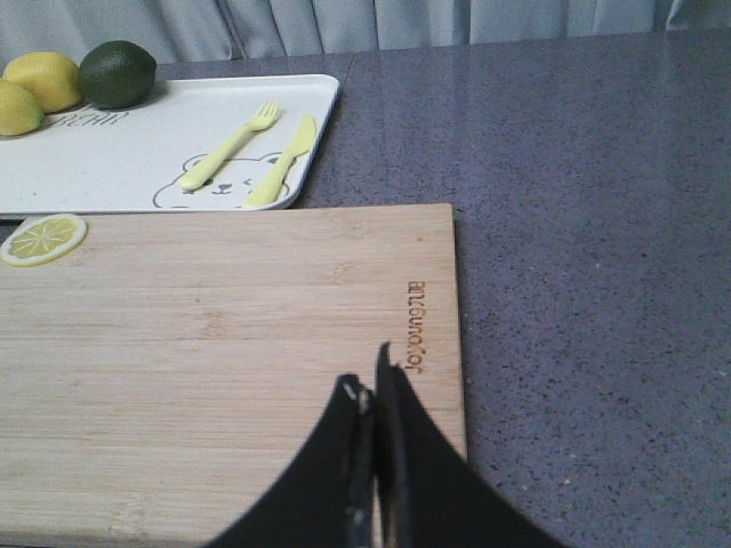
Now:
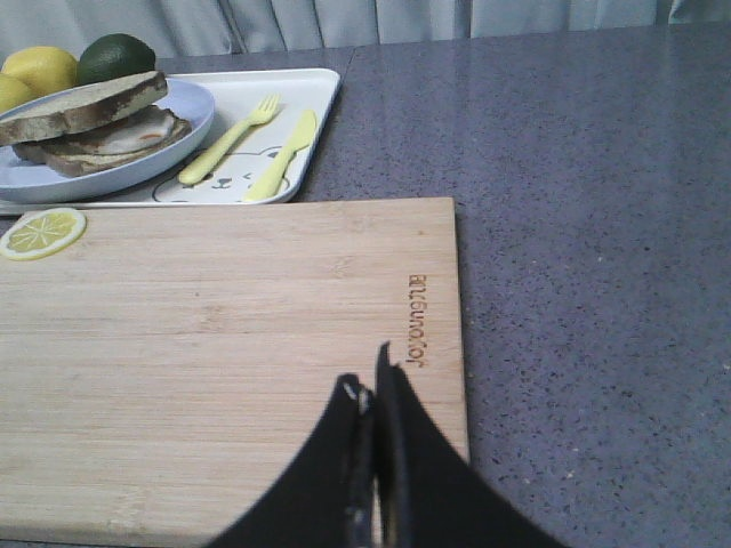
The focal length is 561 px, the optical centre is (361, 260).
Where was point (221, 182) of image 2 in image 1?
[221, 187]
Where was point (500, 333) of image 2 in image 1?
[498, 340]
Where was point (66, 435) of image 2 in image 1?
[68, 441]
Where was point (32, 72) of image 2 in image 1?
[33, 78]
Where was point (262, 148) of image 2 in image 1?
[262, 154]
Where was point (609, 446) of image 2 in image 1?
[606, 453]
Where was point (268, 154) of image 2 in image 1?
[269, 160]
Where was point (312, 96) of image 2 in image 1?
[312, 102]
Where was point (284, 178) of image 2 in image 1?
[284, 184]
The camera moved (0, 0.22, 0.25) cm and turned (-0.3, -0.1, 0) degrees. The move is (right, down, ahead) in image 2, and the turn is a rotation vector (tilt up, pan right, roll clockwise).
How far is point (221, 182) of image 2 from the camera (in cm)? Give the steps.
Same point in image 1: (221, 187)
Lens distortion: small
Without the rotation = (221, 187) rotated by (0.3, 0.1, 0) degrees = (222, 184)
Disparity in y = 184 − 182 = 2 px, too small to triangulate
Depth by eye ≈ 47.4 cm
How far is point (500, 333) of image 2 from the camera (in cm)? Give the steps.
Same point in image 1: (498, 340)
Lens distortion: small
Without the rotation = (498, 340) rotated by (0.3, 0.1, 0) degrees = (499, 337)
Disparity in y = 337 − 333 = 4 px, too small to triangulate
Depth by eye ≈ 31.6 cm
